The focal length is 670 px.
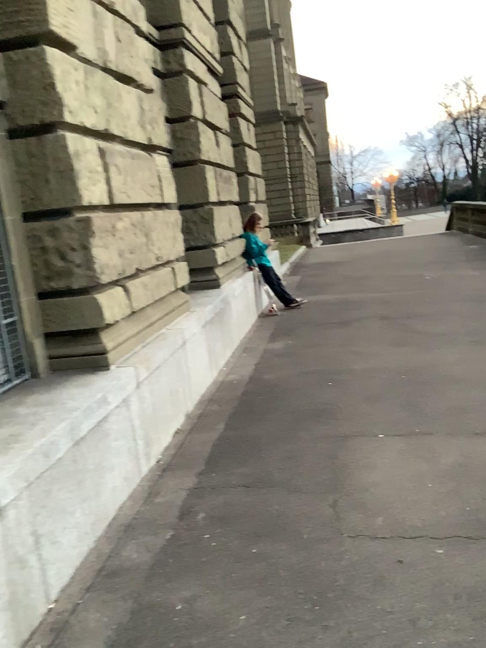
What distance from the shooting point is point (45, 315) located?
4276 millimetres

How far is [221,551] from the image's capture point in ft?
10.9

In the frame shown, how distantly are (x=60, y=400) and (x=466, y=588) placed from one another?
89.5 inches

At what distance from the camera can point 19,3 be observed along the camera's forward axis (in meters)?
3.95

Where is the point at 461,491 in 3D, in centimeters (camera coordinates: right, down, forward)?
(122, 94, 373)

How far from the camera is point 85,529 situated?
3512 mm

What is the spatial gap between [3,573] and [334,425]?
2.79 m

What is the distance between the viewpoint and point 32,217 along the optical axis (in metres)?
4.17

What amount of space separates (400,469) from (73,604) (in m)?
2.09

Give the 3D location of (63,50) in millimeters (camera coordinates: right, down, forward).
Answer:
(-1119, -1708, 4209)

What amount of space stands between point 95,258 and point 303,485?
6.49ft

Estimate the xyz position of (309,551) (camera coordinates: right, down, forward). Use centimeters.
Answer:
(32, 111, 326)

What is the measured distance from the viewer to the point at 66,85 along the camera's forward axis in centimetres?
426

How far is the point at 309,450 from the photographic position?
450 cm

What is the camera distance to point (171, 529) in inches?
141

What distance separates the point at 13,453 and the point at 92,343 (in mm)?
1599

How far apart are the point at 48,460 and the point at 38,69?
238cm

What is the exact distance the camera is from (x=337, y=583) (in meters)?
2.96
